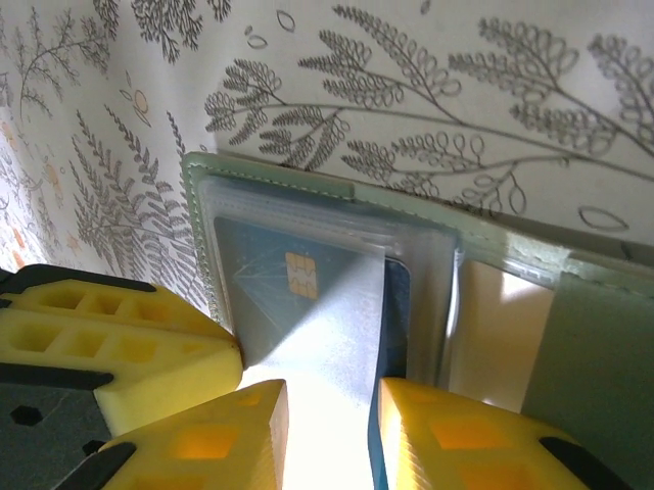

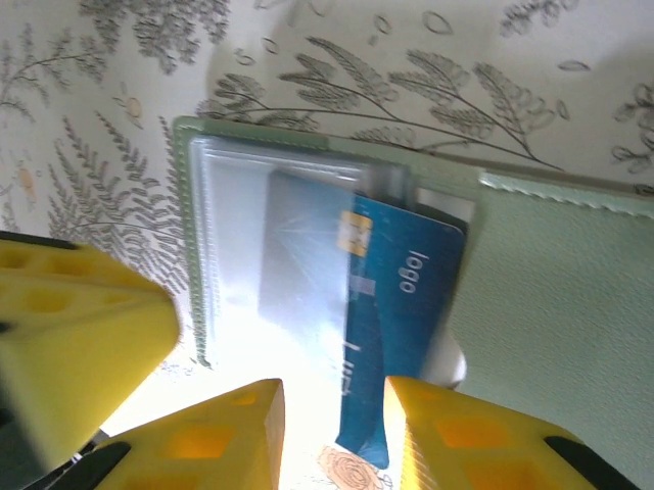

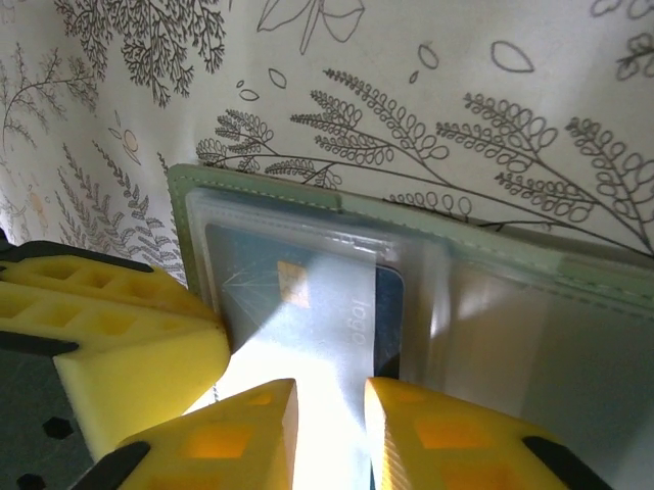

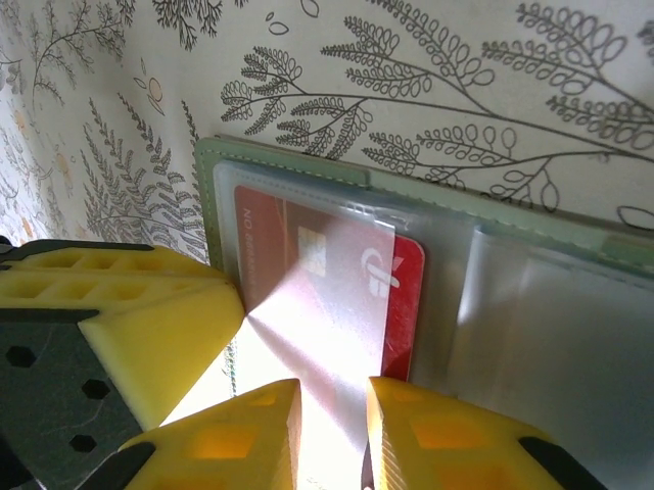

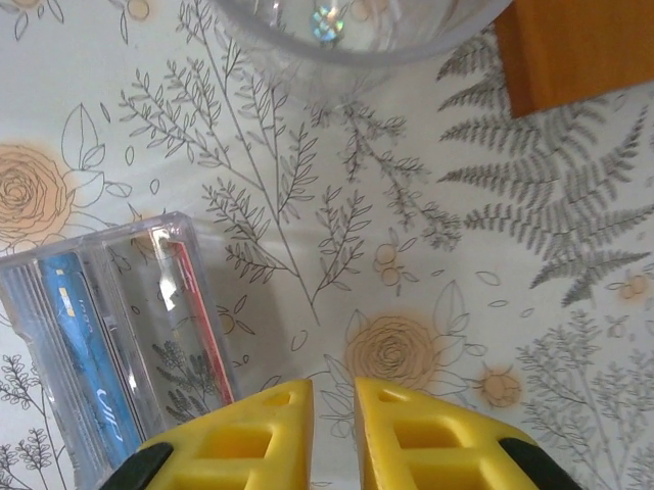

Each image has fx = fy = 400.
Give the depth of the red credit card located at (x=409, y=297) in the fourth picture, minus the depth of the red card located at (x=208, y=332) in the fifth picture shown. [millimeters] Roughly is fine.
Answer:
-91 millimetres
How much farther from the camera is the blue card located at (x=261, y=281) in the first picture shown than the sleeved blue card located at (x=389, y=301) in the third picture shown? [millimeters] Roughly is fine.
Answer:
23 millimetres
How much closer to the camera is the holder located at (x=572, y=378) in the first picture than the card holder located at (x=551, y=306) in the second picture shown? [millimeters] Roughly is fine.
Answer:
25 millimetres
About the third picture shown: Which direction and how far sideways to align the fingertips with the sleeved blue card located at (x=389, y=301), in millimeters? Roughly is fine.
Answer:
12 millimetres right
